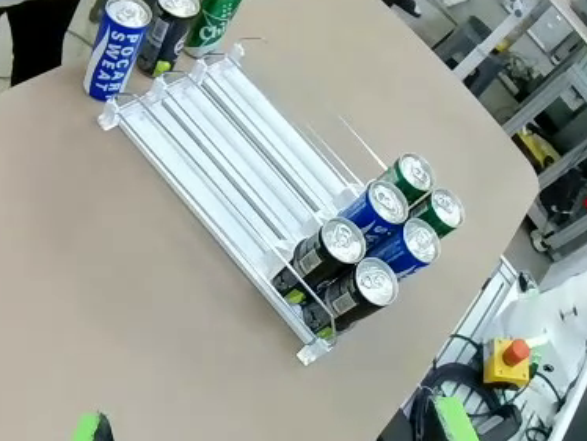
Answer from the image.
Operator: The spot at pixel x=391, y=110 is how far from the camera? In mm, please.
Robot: 936 millimetres
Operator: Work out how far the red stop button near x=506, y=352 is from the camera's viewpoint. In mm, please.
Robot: 908 millimetres
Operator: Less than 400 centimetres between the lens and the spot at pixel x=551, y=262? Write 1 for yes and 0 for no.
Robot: 1
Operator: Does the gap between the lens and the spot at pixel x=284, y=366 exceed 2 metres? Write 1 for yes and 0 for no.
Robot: 0
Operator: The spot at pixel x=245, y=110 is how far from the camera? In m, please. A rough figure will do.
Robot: 0.77 metres
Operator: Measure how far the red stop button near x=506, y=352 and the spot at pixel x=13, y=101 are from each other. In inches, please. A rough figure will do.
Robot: 33 inches
